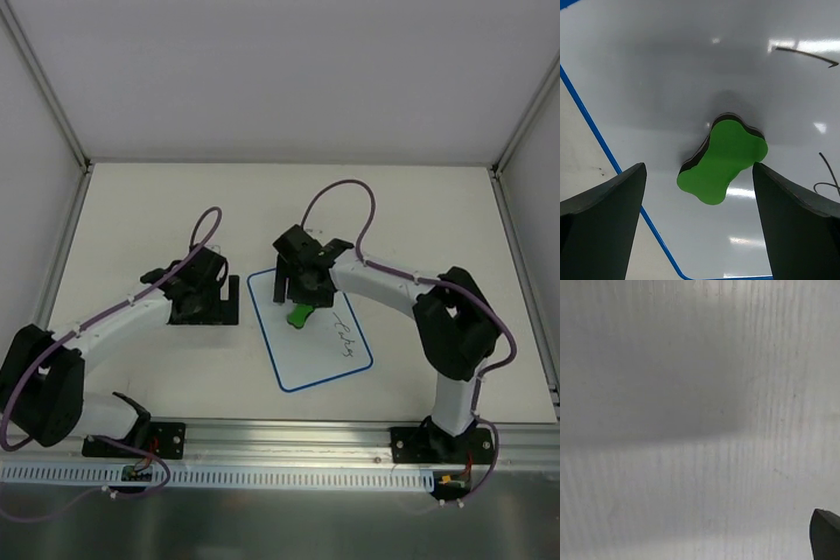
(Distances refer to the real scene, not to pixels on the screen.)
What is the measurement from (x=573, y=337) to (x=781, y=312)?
0.078 m

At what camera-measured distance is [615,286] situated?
0.540 feet

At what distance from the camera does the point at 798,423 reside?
190 millimetres

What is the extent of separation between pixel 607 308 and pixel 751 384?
6.2cm

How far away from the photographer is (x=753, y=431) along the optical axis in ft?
0.620

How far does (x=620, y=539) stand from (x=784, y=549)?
0.257 feet

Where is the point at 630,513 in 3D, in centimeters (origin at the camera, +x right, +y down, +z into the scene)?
(-3.1, 4.2, 19.6)

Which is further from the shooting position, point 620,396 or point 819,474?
point 819,474

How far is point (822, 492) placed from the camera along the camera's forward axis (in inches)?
7.99

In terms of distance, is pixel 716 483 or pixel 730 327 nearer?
pixel 730 327

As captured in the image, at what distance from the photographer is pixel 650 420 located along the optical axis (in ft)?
0.599

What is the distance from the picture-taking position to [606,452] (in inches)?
7.29

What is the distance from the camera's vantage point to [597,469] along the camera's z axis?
187 millimetres

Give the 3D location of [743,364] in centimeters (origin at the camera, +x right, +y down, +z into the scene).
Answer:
(1.7, -2.1, 17.9)

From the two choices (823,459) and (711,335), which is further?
(823,459)

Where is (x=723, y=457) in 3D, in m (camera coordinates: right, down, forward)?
(0.010, 0.016, 0.192)

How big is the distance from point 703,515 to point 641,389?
65mm

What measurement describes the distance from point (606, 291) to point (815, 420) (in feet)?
0.319

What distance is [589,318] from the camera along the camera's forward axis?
0.548 ft

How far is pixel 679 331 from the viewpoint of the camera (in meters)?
0.172

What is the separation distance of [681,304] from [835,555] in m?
0.102
